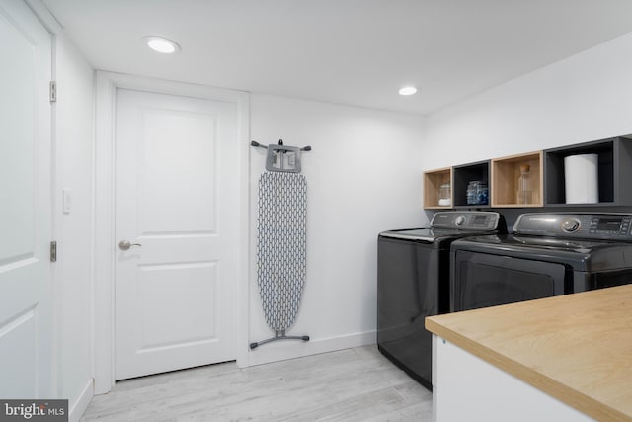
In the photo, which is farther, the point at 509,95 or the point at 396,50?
the point at 509,95

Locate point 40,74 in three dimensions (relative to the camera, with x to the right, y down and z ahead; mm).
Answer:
(-1251, -620, 1390)

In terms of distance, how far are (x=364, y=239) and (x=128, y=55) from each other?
2.16m

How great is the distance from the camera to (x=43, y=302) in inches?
54.8

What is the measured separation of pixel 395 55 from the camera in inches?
71.9

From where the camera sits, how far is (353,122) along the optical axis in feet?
8.86

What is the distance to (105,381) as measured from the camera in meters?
2.02

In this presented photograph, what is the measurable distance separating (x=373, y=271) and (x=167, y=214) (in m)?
1.77

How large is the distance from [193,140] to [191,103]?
0.28 metres

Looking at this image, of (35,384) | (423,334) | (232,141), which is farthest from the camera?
(232,141)

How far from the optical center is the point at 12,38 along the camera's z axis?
118 cm

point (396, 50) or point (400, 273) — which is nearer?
point (396, 50)

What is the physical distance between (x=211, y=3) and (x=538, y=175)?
2.27 metres

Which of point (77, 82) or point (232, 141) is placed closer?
point (77, 82)

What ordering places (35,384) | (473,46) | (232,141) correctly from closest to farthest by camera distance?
(35,384), (473,46), (232,141)

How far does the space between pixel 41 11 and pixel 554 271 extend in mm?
2548

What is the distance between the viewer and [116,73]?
2.05 metres

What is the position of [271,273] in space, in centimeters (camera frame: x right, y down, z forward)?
(-36, 49, 241)

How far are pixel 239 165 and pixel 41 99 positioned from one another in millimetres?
1177

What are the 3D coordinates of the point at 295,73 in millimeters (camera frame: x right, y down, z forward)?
(-137, -931, 2070)

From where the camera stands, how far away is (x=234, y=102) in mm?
2402

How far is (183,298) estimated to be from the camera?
2277mm

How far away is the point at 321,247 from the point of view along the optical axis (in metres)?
2.60
